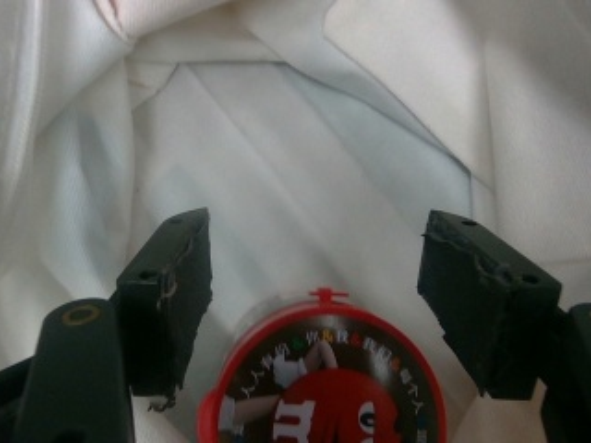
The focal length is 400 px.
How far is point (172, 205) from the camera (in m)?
0.18
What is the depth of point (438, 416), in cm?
10.9
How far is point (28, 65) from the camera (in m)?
0.11
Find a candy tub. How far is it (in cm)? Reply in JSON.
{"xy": [324, 383], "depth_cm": 10.6}
